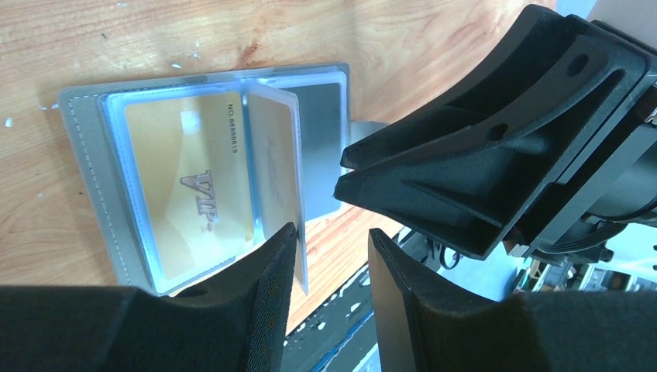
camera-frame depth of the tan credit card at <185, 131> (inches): 6
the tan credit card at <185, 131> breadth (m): 0.05
